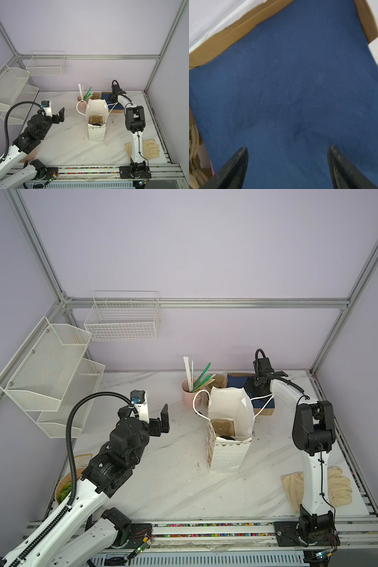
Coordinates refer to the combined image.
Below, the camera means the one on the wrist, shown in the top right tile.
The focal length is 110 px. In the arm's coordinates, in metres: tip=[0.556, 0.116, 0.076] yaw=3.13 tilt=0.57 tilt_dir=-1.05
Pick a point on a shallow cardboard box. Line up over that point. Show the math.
Shallow cardboard box: at (219, 44)
Where the gripper would land: (296, 132)
Error right in the picture: about -0.113 m
Error up in the picture: about 0.118 m
Picture right, in the arm's axes = (cos(yaw), sin(yaw)) = (cos(3.13), sin(3.13)) = (-1.000, 0.012)
Picture up, in the arm's axes = (-sin(yaw), cos(yaw)) = (-0.012, -1.000)
Move = error right * picture right + error up * picture up = -0.113 * (-1.000, 0.012) + 0.118 * (-0.012, -1.000) = (0.112, -0.119) m
Target = tip + move = (0.556, 0.116) + (0.112, -0.119) = (0.668, -0.003) m
Distance to move = sqrt(0.112^2 + (-0.119)^2) = 0.163 m
Lined up before the move (within 0.02 m)? 0.163 >= 0.02, so no
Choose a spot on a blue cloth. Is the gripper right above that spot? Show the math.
Blue cloth: at (292, 82)
Where the gripper would land: (296, 132)
Error right in the picture: about -0.004 m
Error up in the picture: about 0.062 m
Picture right, in the arm's axes = (cos(yaw), sin(yaw)) = (cos(3.13), sin(3.13)) = (-1.000, 0.012)
Picture up, in the arm's axes = (-sin(yaw), cos(yaw)) = (-0.012, -1.000)
Move = error right * picture right + error up * picture up = -0.004 * (-1.000, 0.012) + 0.062 * (-0.012, -1.000) = (0.003, -0.062) m
Target = tip + move = (0.556, 0.116) + (0.003, -0.062) = (0.559, 0.054) m
Distance to move = sqrt(0.003^2 + (-0.062)^2) = 0.062 m
Lined up (within 0.02 m)? 0.062 >= 0.02, so no
